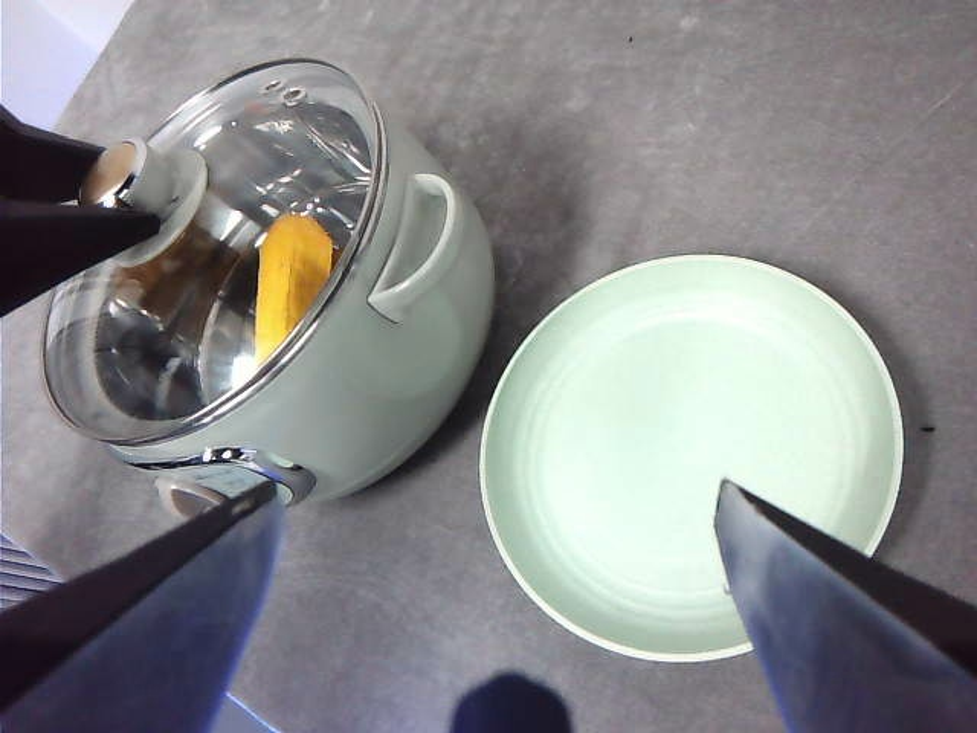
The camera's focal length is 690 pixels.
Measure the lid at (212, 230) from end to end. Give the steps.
Physical span ~ 23.4 cm
Edge pixels: (91, 435), (312, 62)
Span in the image = sqrt((312 - 91)**2 + (435 - 62)**2) = 434 px
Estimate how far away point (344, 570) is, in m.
0.42
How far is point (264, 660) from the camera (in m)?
0.42
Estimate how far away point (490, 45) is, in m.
0.55
